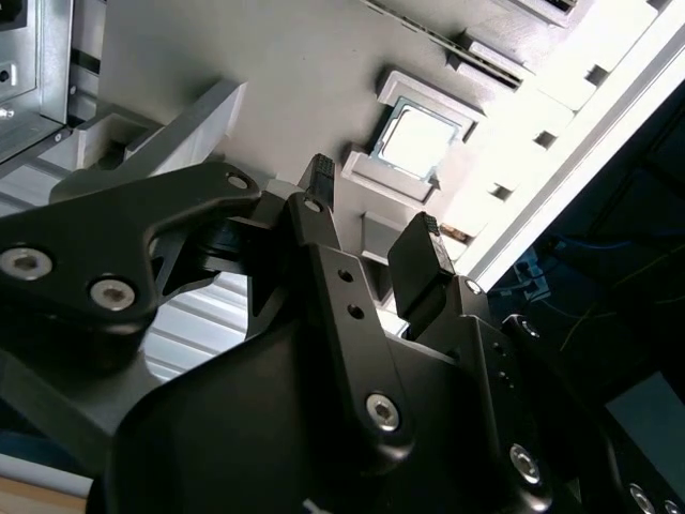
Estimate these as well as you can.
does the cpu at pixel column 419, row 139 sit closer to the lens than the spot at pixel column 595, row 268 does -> yes
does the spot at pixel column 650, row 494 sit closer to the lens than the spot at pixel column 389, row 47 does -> yes
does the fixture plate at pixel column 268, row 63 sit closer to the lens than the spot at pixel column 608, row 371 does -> yes
